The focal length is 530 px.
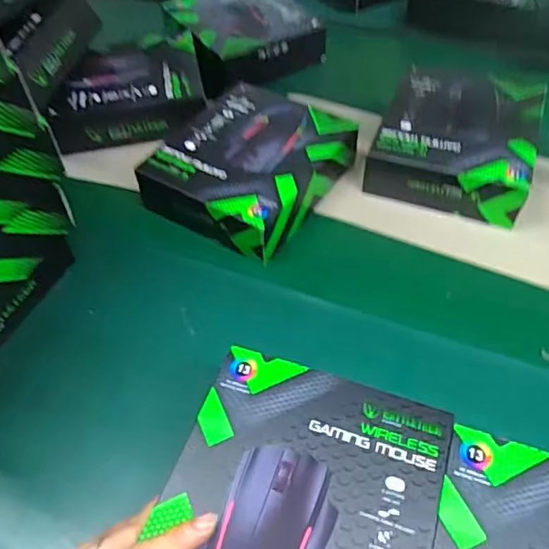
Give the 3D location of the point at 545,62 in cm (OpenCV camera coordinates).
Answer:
(37.5, -29.3, 73.9)

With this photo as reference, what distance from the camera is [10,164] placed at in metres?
0.379

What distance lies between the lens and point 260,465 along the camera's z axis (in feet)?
1.070

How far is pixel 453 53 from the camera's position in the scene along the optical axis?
0.787 meters

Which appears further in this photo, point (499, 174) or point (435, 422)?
point (499, 174)

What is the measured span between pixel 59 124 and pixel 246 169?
0.241m

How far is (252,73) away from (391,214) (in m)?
0.280

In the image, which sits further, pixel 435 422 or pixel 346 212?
pixel 346 212

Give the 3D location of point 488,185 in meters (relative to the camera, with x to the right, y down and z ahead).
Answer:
(0.205, -0.085, 0.510)

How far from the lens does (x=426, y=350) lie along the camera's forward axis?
43.3 centimetres

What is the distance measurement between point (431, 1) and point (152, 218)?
1.732 ft

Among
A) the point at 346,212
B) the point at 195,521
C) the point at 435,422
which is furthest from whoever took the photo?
the point at 346,212

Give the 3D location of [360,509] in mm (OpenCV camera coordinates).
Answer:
(50, 137, 307)

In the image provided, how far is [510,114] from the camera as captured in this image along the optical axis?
0.563 metres

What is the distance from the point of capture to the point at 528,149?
521 mm

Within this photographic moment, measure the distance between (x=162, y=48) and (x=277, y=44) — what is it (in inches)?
5.69

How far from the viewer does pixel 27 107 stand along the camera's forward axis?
36.7 centimetres

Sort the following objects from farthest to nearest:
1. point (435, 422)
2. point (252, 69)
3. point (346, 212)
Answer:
point (252, 69), point (346, 212), point (435, 422)

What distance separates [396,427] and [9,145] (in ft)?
1.053

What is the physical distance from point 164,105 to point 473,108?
0.343 meters

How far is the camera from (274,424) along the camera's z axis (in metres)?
0.342

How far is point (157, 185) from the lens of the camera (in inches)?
20.58
